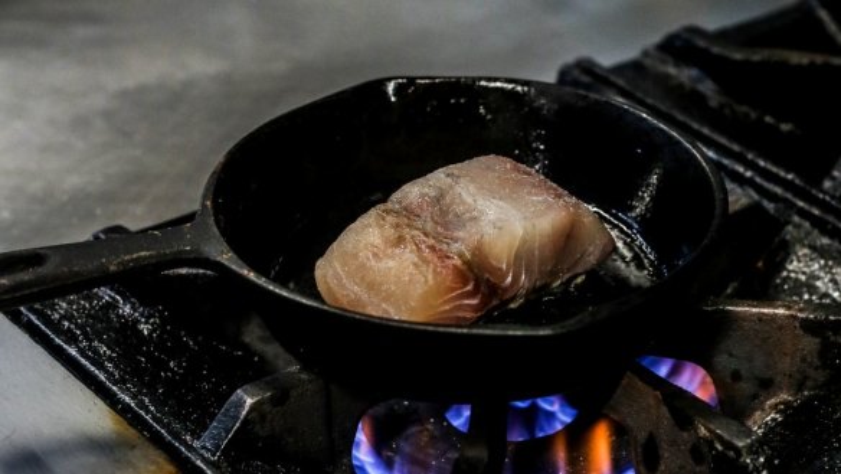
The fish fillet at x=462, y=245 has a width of 0.062 m.
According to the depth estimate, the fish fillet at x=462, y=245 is 0.592 m from the camera.
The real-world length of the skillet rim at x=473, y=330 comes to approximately 0.198 m.
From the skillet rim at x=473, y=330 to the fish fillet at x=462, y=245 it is 0.088 m.
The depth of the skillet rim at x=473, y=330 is 0.509 m.
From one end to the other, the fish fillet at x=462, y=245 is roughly 0.119 m.
